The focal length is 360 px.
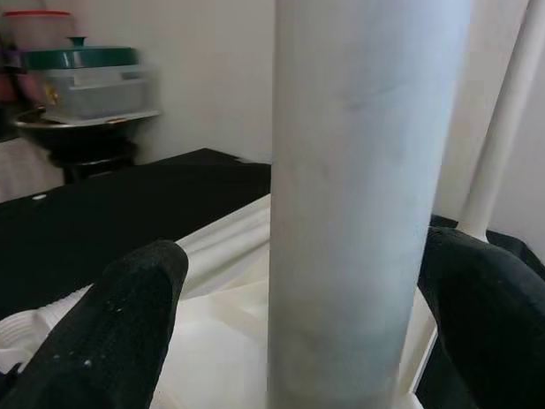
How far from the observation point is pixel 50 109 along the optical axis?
96.0 centimetres

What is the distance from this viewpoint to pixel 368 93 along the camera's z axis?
0.062 m

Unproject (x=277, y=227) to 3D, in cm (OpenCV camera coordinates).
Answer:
(0.1, 0.5, 7.7)

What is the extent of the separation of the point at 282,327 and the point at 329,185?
0.036m

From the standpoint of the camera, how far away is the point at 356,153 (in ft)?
0.212

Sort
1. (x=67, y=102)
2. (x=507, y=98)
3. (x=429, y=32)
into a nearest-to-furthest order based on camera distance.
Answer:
(x=429, y=32) < (x=507, y=98) < (x=67, y=102)

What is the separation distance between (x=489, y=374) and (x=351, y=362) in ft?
0.086

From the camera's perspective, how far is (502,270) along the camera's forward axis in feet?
0.232

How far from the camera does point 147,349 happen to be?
6.9 centimetres

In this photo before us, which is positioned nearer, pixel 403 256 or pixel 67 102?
pixel 403 256

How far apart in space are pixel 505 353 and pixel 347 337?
29mm

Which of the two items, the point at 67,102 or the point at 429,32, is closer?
the point at 429,32

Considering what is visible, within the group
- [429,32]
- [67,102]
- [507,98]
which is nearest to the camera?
[429,32]

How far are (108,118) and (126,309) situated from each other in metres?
0.994

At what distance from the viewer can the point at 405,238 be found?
71mm

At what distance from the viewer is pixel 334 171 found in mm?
66

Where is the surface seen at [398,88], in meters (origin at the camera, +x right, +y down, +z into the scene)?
(0.022, -0.020, 0.061)

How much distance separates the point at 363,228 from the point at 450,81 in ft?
0.102

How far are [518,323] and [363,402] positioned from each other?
1.46 inches

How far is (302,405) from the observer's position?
0.081 metres

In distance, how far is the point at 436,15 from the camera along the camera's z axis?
5.9cm

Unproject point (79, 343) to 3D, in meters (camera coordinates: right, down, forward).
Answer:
(-0.033, 0.024, 0.061)

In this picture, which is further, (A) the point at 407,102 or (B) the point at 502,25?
(B) the point at 502,25
